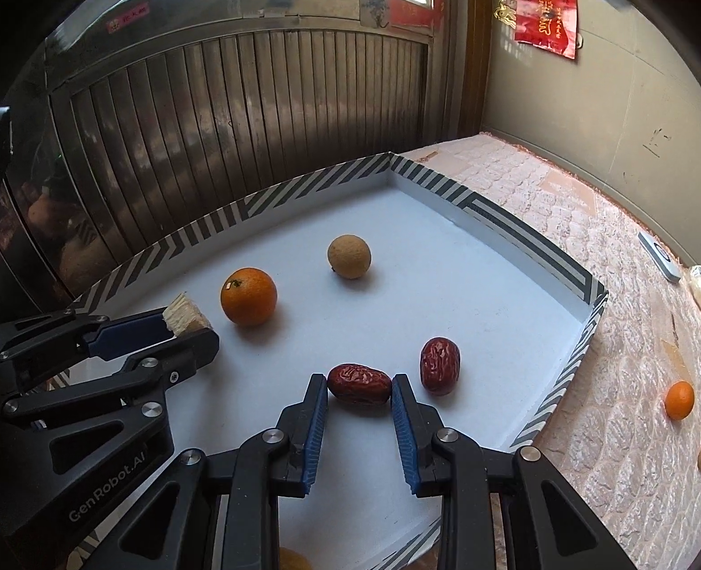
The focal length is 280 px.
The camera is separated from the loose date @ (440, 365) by 5 inches.
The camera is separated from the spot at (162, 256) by 7 inches.
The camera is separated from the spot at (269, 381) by 5 inches.
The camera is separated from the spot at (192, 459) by 2 inches.
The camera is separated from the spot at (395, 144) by 21 inches.
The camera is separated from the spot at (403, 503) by 3 inches.
